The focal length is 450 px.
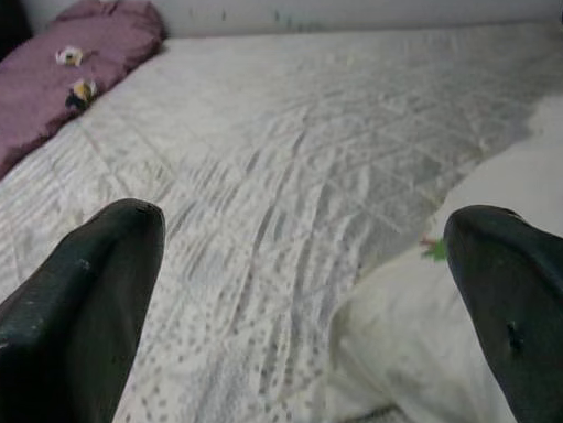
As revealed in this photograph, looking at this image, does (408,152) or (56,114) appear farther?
(56,114)

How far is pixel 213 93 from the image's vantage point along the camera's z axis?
112.7 cm

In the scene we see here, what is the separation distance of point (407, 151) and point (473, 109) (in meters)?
0.216

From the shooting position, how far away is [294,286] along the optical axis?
0.572m

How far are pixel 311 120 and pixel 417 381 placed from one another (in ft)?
2.158

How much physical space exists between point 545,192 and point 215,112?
2.472ft

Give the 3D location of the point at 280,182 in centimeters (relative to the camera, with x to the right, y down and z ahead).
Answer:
(-0.1, -5.0, 76.6)

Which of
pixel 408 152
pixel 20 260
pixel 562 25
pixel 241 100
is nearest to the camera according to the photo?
pixel 20 260

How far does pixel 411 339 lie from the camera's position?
381mm

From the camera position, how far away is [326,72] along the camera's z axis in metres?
1.156

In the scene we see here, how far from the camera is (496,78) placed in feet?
3.309

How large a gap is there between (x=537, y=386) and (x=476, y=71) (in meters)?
1.131

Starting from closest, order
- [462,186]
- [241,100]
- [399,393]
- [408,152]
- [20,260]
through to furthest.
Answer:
[399,393] < [462,186] < [20,260] < [408,152] < [241,100]

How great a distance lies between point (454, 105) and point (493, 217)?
36.46 inches

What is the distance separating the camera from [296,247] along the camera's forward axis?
630 millimetres

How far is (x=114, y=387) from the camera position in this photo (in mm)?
78

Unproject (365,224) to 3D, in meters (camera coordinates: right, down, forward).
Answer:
(0.122, 0.018, 0.656)

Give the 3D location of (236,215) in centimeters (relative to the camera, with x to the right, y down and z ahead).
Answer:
(-7.0, 0.6, 70.4)

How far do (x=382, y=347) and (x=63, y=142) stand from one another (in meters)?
0.871

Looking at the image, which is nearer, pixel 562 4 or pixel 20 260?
pixel 20 260

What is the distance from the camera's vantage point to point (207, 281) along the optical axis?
0.595 meters

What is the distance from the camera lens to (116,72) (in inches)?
50.32

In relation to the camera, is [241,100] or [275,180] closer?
[275,180]
